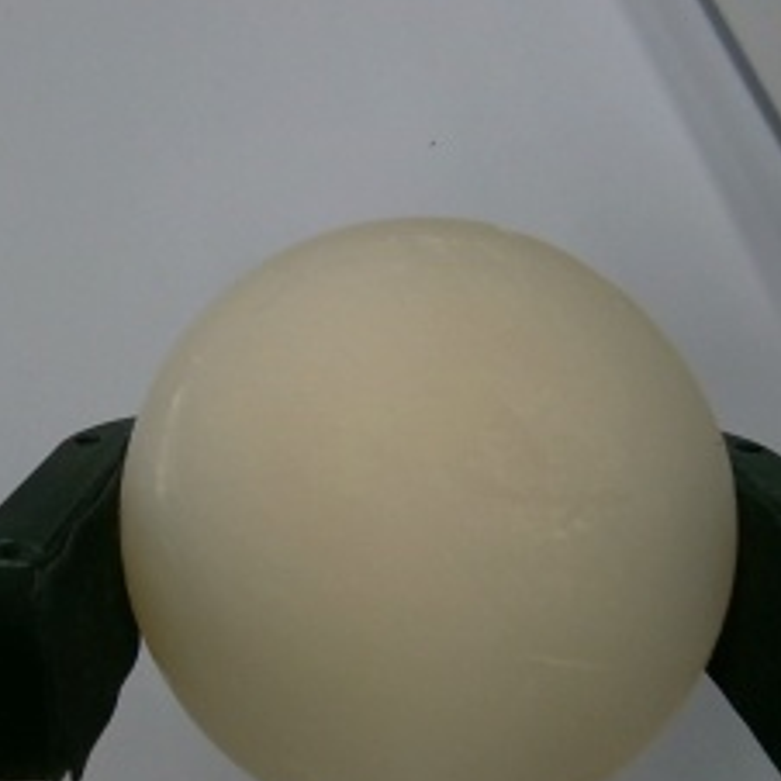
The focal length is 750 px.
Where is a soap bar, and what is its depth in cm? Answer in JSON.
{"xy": [430, 488], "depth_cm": 6.8}
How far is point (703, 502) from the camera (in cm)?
7.4
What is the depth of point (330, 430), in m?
0.07
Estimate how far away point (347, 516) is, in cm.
6.8
